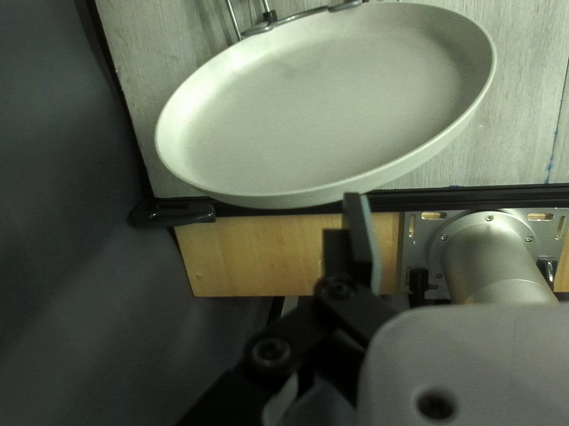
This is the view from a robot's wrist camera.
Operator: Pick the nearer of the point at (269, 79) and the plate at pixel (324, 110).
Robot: The plate at pixel (324, 110).
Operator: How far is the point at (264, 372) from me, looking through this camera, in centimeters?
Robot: 9.2 cm.
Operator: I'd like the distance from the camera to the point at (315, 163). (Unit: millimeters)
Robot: 285 mm.
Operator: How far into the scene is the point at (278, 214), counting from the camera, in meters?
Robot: 0.527 m.
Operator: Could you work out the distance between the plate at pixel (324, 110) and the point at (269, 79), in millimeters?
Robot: 80 mm.
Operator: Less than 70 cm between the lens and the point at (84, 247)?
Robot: Yep.
